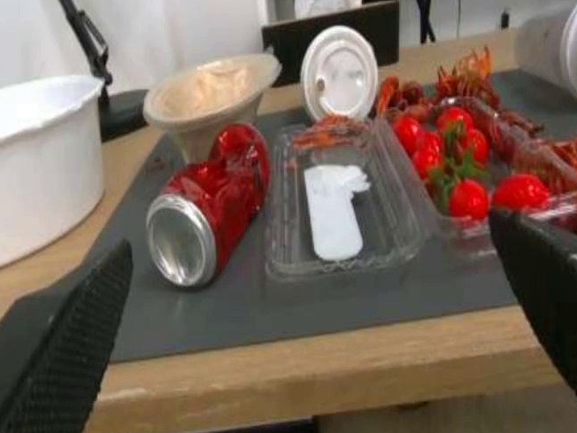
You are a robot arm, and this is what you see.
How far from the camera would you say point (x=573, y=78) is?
0.445 meters
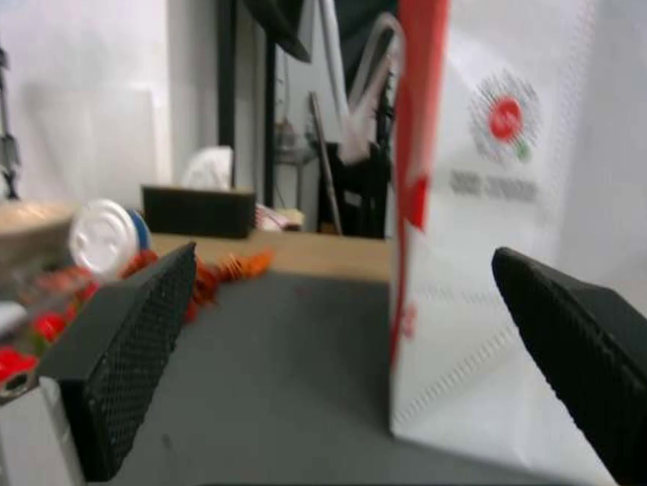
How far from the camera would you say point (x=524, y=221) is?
0.246 meters
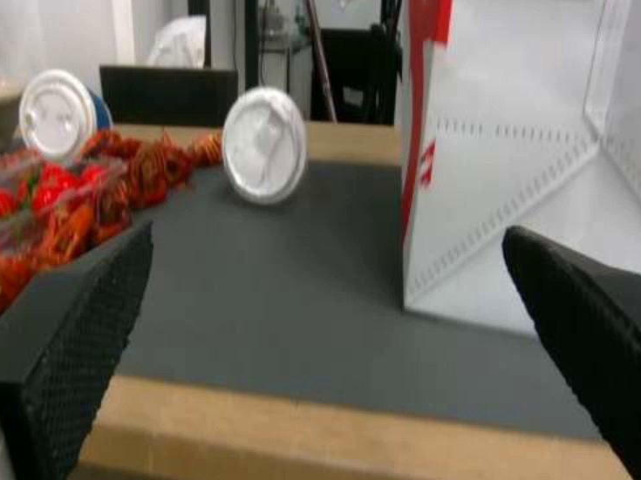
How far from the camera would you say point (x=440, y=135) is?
0.253 meters
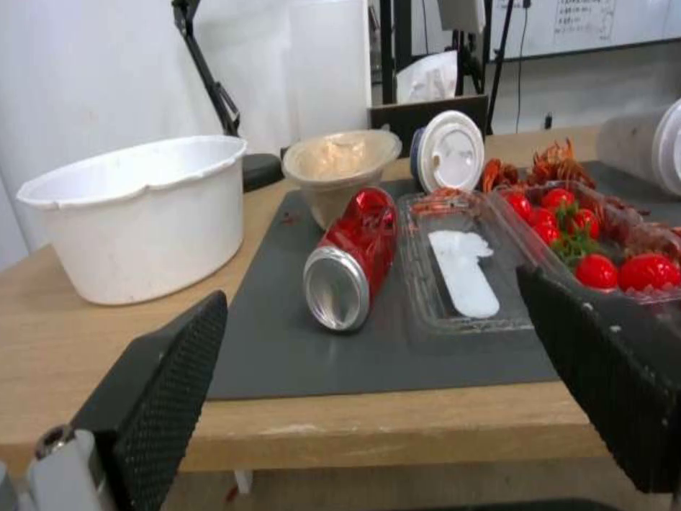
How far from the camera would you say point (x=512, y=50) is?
2.305 meters
